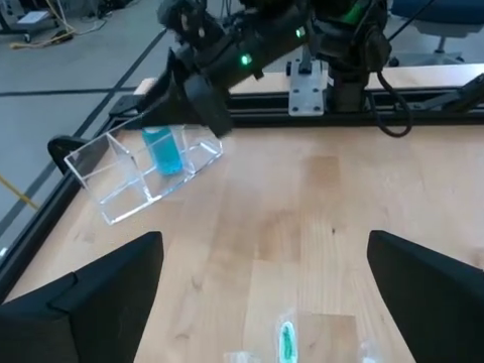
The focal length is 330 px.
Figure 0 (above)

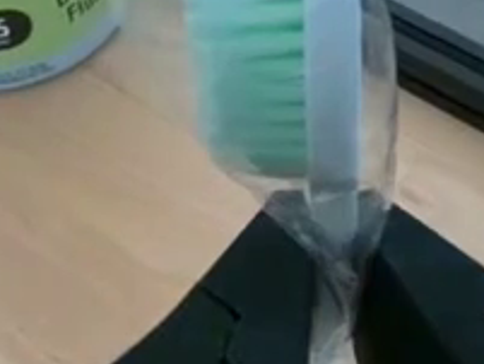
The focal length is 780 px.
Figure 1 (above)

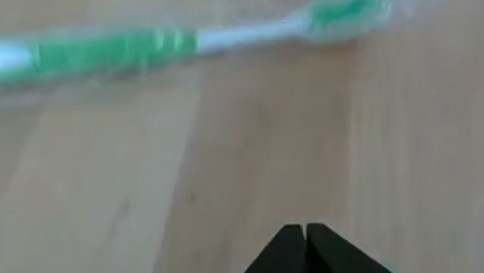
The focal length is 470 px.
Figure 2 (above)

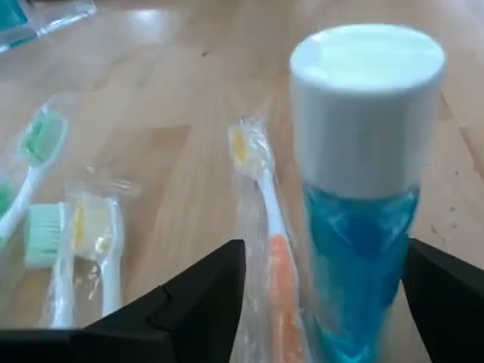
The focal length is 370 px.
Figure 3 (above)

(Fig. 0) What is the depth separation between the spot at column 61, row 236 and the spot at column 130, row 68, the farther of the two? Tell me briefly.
Something like 2339 millimeters.
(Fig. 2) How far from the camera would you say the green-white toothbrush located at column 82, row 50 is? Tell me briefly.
About 155 millimeters.
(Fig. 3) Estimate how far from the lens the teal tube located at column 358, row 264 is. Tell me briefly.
Approximately 70 millimeters.
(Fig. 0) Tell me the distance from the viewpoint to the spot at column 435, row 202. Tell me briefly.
About 354 millimeters from the camera.
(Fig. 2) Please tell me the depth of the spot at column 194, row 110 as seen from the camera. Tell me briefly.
148 millimeters or so.
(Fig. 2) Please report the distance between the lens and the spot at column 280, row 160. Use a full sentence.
The camera is 141 millimeters from the spot at column 280, row 160.
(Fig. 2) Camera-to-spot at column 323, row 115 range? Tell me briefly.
That's 149 millimeters.
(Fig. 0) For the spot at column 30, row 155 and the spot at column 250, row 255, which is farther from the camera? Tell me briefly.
The spot at column 30, row 155 sits farther back.
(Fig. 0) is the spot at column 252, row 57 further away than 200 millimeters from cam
yep
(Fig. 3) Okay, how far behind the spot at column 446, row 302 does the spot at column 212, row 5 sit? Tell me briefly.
Approximately 282 millimeters.
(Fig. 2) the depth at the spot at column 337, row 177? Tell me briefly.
It's 138 millimeters away.
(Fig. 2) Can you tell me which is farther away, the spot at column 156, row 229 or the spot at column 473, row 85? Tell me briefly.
That would be the spot at column 473, row 85.
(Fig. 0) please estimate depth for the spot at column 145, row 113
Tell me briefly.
Depth: 343 millimeters.
